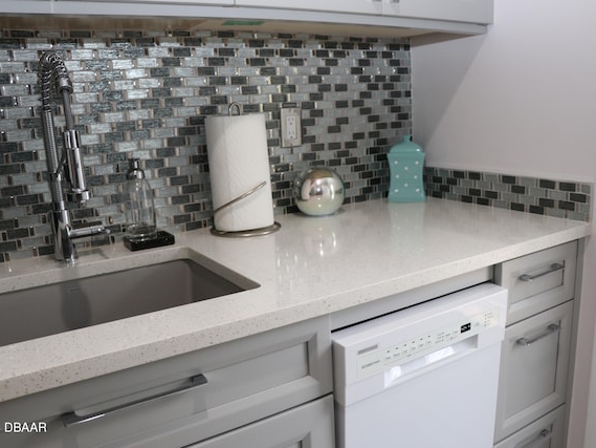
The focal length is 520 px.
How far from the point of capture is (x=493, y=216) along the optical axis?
1.59m

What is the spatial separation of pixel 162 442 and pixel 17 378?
0.26 metres

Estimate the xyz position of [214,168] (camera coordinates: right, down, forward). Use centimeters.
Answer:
(-24, -16, 147)

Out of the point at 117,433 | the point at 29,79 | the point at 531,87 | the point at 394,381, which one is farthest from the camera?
the point at 531,87

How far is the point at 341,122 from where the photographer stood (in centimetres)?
181

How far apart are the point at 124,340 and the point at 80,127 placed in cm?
75

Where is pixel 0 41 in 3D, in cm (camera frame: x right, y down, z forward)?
(-71, -44, 124)

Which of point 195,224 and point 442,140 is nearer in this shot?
point 195,224

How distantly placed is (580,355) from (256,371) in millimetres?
1076

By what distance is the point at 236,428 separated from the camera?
0.95 m

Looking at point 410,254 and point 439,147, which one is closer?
point 410,254

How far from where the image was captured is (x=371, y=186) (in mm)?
1921

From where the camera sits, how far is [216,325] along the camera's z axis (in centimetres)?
88

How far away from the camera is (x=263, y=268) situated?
3.91 ft

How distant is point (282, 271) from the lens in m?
1.16

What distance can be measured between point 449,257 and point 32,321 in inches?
39.5

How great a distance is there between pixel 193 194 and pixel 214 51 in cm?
42

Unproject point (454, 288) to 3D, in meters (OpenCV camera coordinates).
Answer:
(0.37, 0.15, 1.24)

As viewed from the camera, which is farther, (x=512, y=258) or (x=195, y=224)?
(x=195, y=224)

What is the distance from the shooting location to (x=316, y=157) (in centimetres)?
178

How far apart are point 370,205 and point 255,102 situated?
555 mm

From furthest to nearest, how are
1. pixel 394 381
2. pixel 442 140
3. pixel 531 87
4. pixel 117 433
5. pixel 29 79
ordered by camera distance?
1. pixel 442 140
2. pixel 531 87
3. pixel 29 79
4. pixel 394 381
5. pixel 117 433

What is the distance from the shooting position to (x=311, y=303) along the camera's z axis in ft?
3.21
